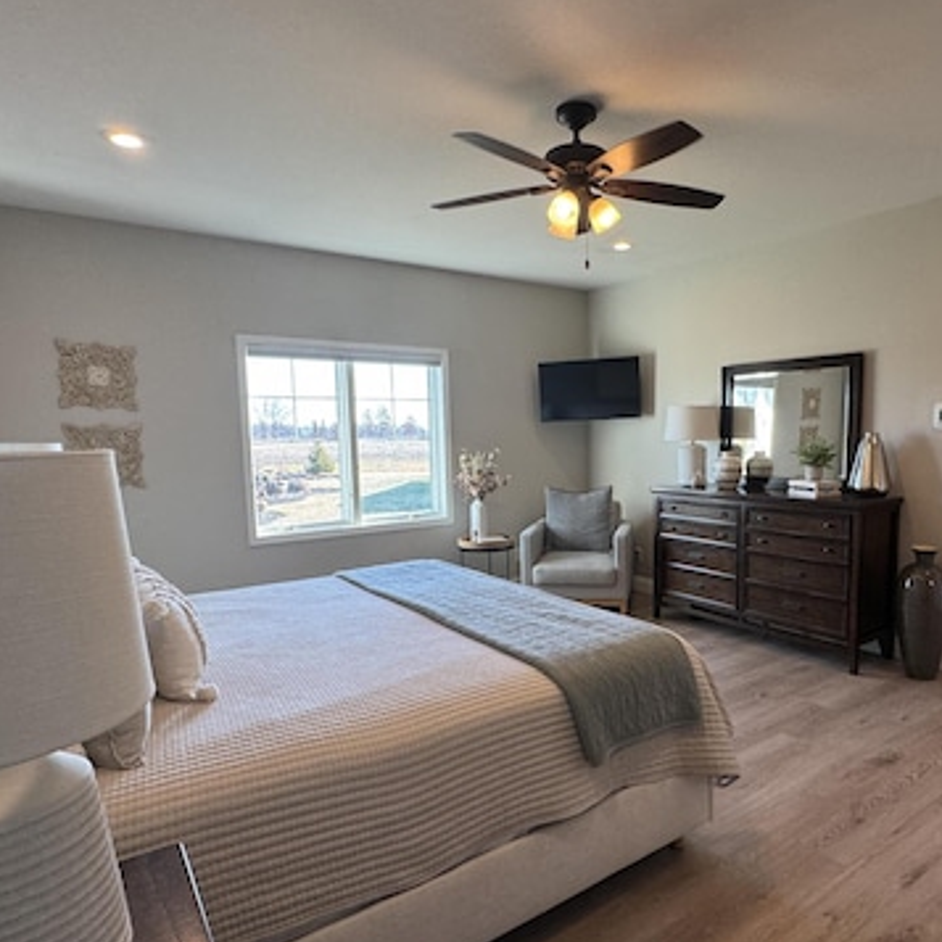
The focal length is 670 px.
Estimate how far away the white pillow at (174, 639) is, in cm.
170.3
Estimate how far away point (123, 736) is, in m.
1.35
